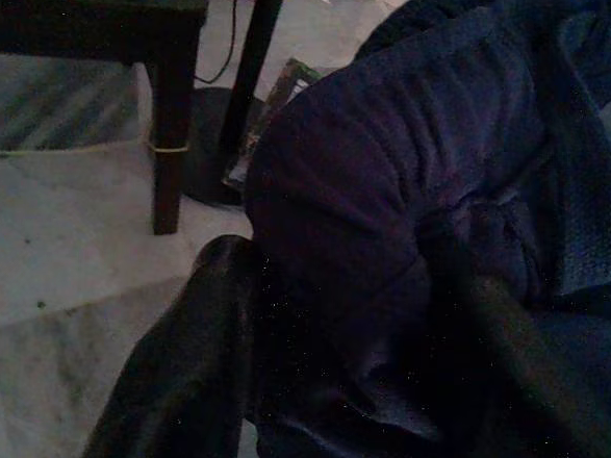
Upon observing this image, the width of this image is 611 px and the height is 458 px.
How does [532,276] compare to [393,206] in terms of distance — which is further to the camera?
[532,276]

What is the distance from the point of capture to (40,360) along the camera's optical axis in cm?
61.8

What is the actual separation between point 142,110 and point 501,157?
904 mm

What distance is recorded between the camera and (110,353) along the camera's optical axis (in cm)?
65.2

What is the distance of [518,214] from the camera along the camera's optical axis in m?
0.10

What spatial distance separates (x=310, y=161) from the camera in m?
0.08

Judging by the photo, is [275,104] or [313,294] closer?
[313,294]

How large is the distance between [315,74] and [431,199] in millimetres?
815

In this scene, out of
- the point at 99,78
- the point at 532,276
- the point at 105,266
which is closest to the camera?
the point at 532,276

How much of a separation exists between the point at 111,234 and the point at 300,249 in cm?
74.9

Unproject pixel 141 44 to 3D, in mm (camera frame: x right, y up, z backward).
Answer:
(-163, 183, -415)

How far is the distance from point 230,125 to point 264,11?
232mm

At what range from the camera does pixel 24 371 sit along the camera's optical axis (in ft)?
1.99

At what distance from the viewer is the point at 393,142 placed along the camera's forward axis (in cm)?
8.1

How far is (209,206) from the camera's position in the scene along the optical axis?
832 millimetres

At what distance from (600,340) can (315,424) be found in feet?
0.19

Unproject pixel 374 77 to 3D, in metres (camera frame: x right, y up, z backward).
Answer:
(0.014, 0.030, -0.084)

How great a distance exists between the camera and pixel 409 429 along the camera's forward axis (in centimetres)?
7.4

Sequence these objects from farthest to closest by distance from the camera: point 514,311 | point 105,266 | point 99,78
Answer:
point 99,78, point 105,266, point 514,311

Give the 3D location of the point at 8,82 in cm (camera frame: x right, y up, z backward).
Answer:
(-58.0, 28.6, -82.0)

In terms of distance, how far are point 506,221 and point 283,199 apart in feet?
0.19

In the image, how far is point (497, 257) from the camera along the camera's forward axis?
9.8 cm

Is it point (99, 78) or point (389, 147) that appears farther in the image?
point (99, 78)
